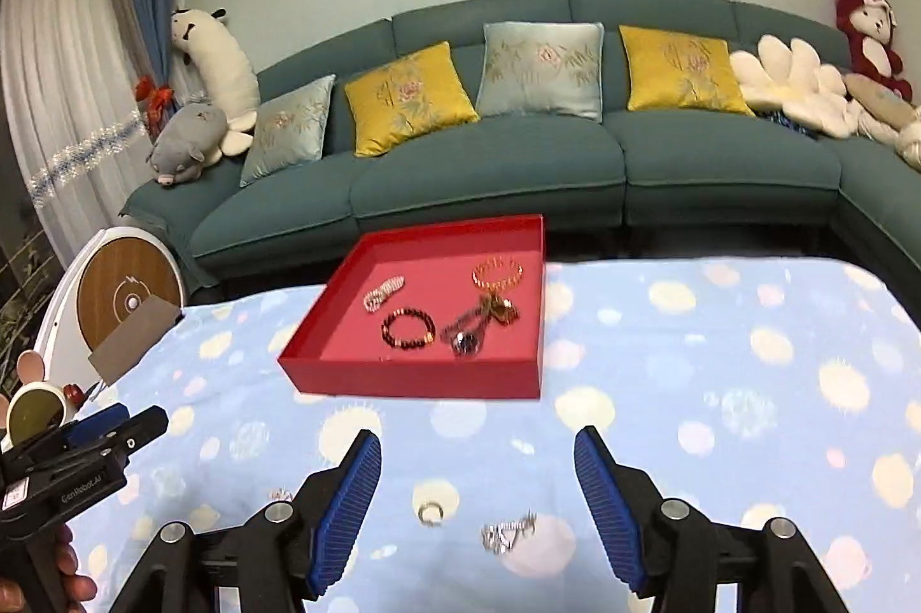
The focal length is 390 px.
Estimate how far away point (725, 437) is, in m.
0.24
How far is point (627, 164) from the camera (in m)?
0.82
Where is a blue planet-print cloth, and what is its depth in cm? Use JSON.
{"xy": [762, 387], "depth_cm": 26.3}
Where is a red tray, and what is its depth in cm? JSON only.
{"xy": [321, 364], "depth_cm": 32.4}
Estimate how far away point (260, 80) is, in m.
1.37
